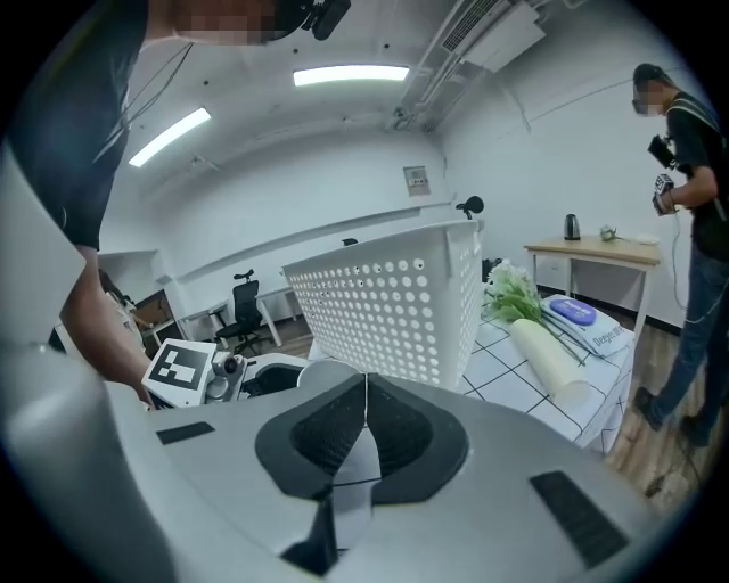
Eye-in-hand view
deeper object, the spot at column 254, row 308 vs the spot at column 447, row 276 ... The spot at column 254, row 308
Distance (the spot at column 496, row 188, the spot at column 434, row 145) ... 1.6 metres
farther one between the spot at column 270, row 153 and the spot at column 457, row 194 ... The spot at column 457, row 194
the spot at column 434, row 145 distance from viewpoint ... 2.6 metres
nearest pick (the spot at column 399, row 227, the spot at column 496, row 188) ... The spot at column 496, row 188
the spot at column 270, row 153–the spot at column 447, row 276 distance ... 3.6 metres
